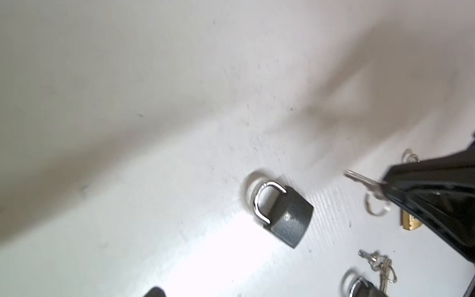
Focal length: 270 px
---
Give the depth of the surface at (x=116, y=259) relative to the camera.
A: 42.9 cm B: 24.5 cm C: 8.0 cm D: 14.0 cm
D
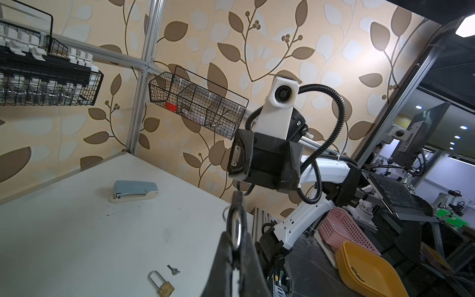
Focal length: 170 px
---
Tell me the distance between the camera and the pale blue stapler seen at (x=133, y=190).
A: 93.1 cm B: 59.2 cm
B
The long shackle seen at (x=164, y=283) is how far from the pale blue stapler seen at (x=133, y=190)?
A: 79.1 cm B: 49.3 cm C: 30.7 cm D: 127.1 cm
C
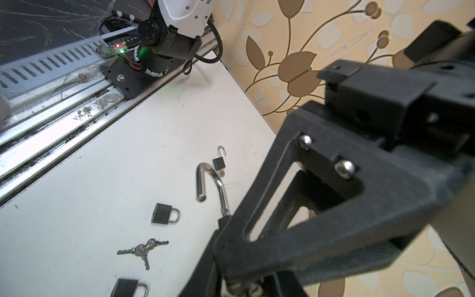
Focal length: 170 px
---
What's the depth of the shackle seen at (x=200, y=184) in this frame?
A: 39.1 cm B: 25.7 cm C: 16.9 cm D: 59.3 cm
A
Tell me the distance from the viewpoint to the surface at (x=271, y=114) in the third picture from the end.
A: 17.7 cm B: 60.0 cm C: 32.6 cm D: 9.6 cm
A
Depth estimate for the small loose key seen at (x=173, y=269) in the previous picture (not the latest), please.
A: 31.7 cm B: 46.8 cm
B
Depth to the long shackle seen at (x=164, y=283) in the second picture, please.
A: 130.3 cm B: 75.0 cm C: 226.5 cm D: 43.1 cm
D
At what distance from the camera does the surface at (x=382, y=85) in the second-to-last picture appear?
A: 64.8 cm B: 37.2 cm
A
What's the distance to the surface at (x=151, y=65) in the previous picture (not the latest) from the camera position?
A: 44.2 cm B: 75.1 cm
B
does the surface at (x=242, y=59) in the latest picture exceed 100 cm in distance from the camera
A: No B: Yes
A
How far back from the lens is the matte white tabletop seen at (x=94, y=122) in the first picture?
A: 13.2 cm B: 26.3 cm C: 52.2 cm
A
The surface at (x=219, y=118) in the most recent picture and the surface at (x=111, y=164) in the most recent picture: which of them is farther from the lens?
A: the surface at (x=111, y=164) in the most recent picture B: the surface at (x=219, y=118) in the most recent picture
B
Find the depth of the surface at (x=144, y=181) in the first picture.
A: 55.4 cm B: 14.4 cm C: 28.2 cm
B
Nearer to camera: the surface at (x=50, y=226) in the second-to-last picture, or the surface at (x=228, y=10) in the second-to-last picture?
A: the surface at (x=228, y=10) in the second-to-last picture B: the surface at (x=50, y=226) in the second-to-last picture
B
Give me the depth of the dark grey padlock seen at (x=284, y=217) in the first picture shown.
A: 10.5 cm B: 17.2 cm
B
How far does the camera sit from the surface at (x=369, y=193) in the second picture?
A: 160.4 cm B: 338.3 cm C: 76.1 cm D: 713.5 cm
C
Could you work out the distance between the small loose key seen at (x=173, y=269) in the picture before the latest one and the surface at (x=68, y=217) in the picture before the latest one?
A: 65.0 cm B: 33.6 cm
B
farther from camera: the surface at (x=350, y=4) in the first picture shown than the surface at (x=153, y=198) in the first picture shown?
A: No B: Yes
B
